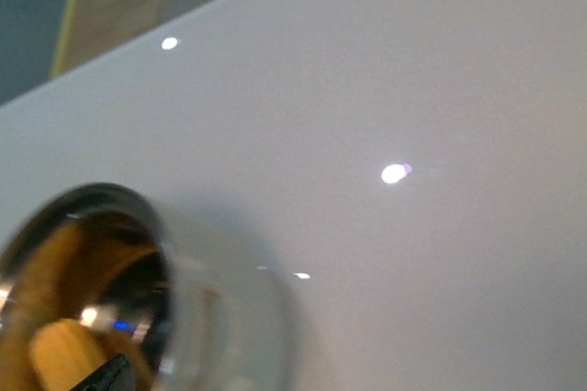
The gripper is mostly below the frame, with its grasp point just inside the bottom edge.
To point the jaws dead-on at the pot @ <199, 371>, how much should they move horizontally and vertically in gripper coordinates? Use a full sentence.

To center the pot @ <199, 371> on the tool axis, the gripper moves 8.2 cm left and 16.5 cm down.

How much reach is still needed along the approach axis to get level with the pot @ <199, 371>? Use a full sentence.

The fingertips would come level with the pot @ <199, 371> after a forward move of 18.4 cm.

